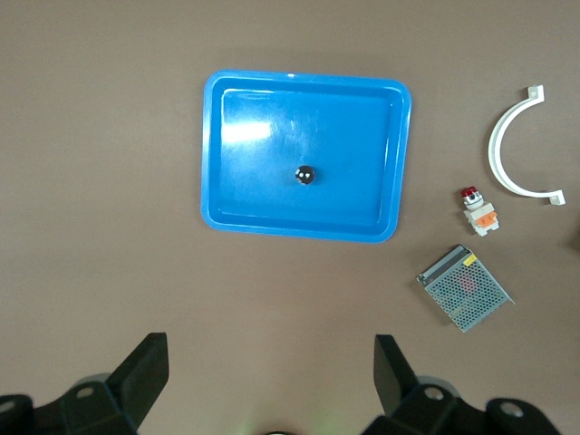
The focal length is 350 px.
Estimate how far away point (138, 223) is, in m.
0.65
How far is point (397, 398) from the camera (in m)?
0.12
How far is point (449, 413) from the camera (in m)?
0.10
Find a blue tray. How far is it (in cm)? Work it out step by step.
Pixel: (273, 124)
Endpoints: (203, 149), (403, 162)
Apparent size = √((403 - 203)² + (162 - 149)²) = 200 px
Physical size ≈ 33.3 cm
Distance = focal length × physical size / apparent size = 350 × 33.3 / 200 = 58.3 cm
